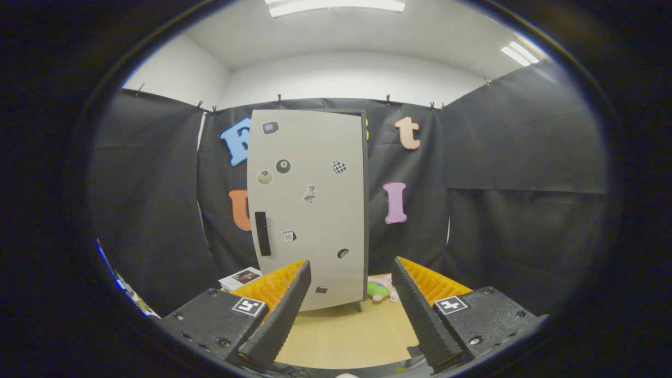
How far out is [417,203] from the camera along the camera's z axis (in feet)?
3.45

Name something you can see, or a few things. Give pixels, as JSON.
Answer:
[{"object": "bare wood table", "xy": [346, 335]}]

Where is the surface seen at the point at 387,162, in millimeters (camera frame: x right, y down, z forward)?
(323, -194, 1058)

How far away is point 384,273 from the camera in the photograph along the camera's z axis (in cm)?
104.3

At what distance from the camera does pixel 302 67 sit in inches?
43.54

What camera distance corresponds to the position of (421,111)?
1.08 m

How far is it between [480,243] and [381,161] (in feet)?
2.98

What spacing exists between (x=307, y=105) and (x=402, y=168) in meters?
0.80

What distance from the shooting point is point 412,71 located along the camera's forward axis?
43.43 inches

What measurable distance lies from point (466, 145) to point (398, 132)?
1.604 feet

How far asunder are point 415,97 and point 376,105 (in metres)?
0.37

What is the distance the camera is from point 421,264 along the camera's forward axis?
3.364 feet

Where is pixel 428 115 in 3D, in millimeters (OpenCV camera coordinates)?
(683, -639, 1079)

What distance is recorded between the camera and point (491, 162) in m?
0.71

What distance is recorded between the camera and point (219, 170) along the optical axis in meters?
1.01
